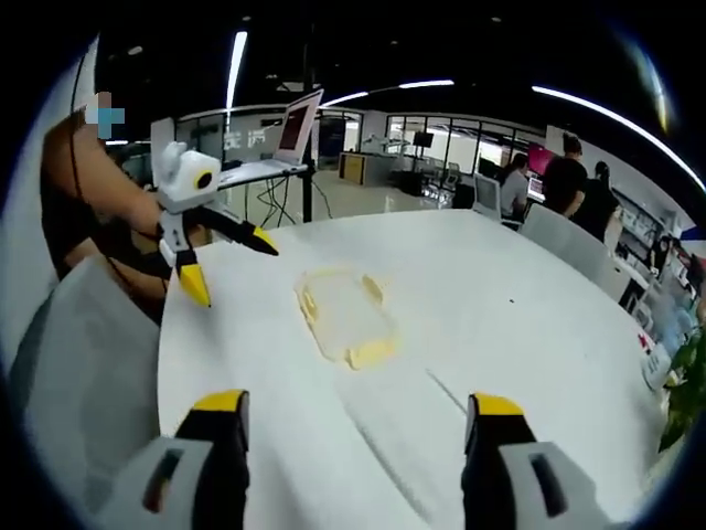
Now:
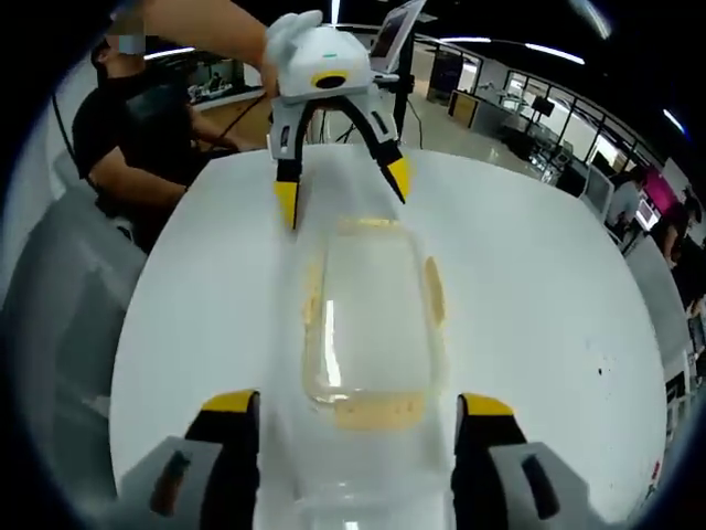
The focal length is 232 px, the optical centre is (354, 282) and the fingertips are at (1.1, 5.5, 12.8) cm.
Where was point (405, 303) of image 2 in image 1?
[358, 301]
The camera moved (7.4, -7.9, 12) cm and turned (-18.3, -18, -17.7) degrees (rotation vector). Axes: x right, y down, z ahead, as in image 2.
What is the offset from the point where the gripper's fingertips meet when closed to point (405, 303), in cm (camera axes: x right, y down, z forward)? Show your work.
In image 1: (358, 301)
Lens distortion: small
Corrected for the turn = (358, 301) rotated by (18.3, 18, 17.7) degrees = (440, 238)
Shift in y = 238 - 303 = -65 px
Pixels from centre = 238 - 282 = -44 px
Depth = (focal length * move down - pixels from centre * move ahead) / shift = (232 * (-7.9) - (-44) * 12) / (-65) = (-1832.8 - (-528)) / (-65) = -1304.8 / (-65) = 20.1 cm
Right of the camera = (x - centre x) * depth / focal length = (405 - 354) * 20.1 / 232 = 4.4 cm
Down from the camera = (y - centre y) * depth / focal length = (303 - 282) * 20.1 / 232 = 1.8 cm
Offset = (right, down, depth) - fingertips = (4.4, 1.8, 20.1) - (1.1, 5.5, 12.8) = (3.3, -3.7, 7.3) cm
Is that point where the fingertips would close? no
